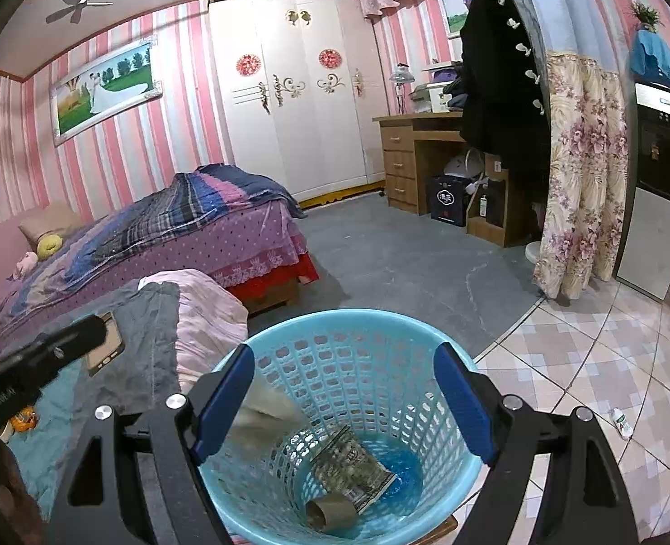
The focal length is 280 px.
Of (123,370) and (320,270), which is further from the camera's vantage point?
(320,270)

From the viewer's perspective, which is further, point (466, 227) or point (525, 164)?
point (466, 227)

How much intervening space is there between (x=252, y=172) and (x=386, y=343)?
7.173 feet

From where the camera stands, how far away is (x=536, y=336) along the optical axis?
0.767 meters

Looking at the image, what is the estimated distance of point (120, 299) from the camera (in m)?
0.405

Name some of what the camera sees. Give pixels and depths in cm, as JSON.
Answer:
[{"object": "light-blue perforated plastic basket", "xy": [367, 335], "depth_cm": 29.7}]

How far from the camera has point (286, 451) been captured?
301 millimetres

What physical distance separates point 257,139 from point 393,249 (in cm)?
146.0

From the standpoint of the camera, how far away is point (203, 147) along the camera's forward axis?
237.4 centimetres

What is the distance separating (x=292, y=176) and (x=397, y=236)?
45.52 inches

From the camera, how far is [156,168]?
222.3 centimetres

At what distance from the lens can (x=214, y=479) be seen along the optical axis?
157mm

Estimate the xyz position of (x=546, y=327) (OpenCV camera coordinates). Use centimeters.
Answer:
(77.1, 20.2, 78.7)

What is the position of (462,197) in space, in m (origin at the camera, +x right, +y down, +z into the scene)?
(0.792, -0.469, 1.567)

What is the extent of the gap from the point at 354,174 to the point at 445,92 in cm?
134.3

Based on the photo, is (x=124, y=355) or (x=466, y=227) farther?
(x=466, y=227)

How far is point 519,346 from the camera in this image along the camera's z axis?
0.754 m

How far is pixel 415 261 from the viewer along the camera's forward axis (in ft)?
4.495
